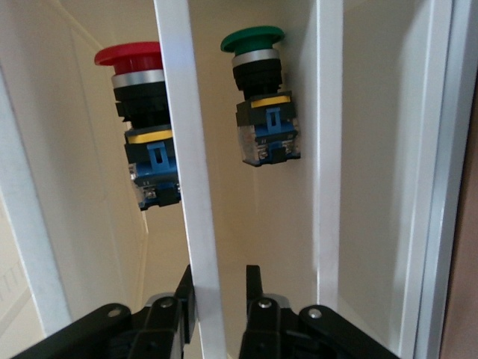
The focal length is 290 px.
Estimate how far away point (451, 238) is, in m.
0.174
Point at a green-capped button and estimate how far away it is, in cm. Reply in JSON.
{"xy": [258, 37], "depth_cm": 16.1}
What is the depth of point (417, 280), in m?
0.184
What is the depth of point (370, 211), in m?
0.216
